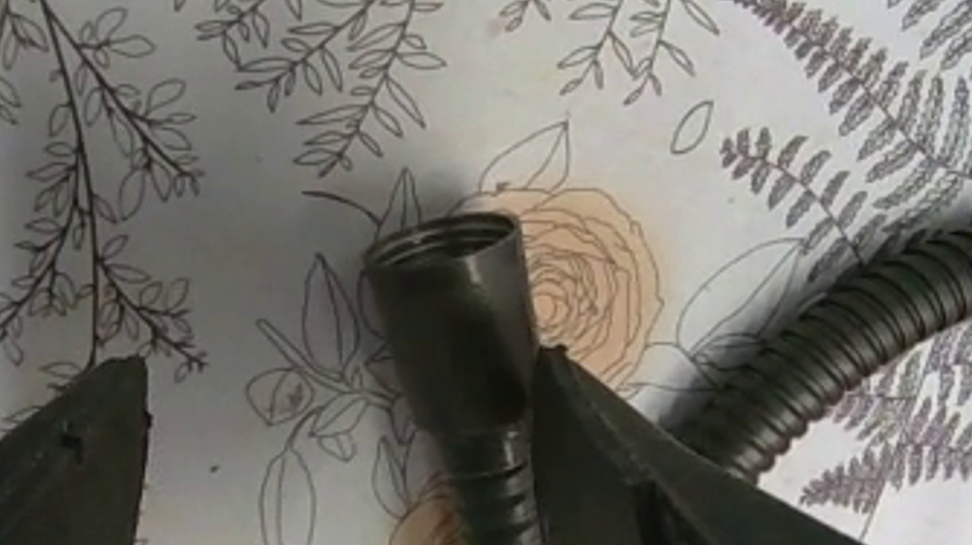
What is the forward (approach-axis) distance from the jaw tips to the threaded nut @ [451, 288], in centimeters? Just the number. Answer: 0.9
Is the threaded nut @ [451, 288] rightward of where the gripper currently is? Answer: yes
